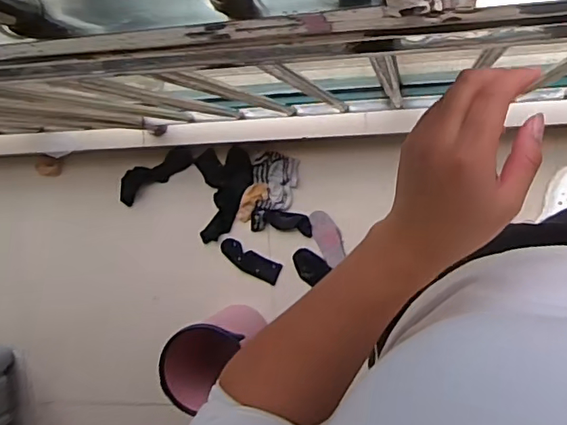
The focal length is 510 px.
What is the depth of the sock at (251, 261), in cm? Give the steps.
Edges: (220, 244), (278, 276)
Actual size ≈ 19.1 cm
Size in pixels = sqrt((278 - 220)^2 + (276 - 244)^2) = 66 px
Depth = focal length * actual size / size in pixels = 510 * 19.1 / 66 = 147.6 cm
